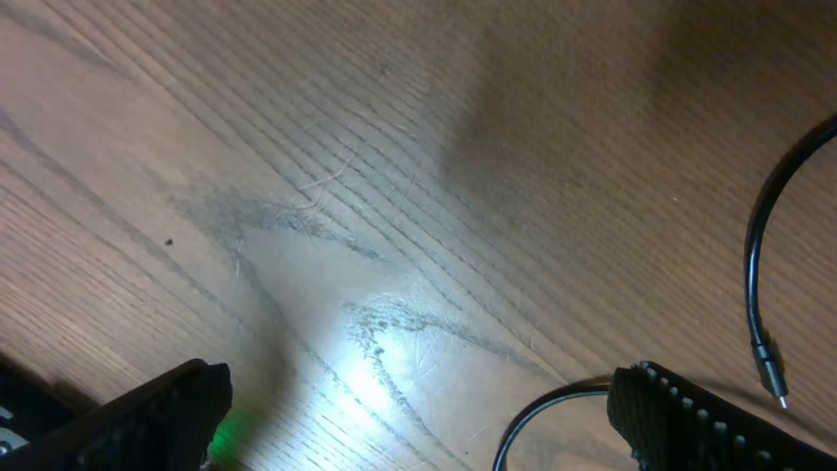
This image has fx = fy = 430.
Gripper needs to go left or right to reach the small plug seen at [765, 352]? Right
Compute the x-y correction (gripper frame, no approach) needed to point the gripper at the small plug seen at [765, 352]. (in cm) 15.5 cm to the right, 5.7 cm down
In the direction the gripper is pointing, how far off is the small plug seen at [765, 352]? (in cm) ~7.6 cm
